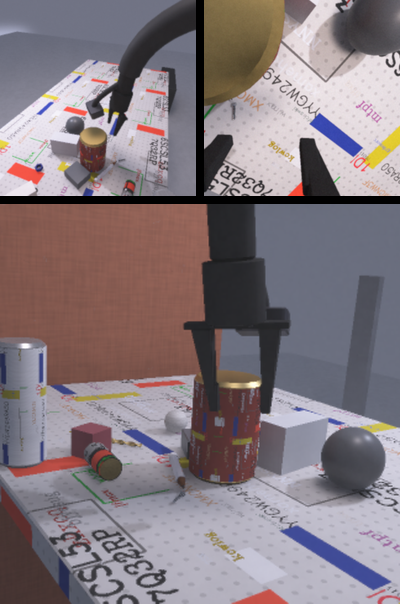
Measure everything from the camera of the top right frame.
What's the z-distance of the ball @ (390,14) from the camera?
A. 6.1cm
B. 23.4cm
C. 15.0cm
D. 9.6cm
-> D.
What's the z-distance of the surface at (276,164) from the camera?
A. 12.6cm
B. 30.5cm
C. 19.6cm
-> C.
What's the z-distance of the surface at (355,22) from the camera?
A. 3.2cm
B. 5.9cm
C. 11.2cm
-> C.
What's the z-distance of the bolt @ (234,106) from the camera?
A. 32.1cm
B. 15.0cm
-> B.
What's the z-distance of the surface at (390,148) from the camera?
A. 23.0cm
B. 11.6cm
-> A.
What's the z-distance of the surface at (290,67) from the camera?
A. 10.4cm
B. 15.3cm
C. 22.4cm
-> B.
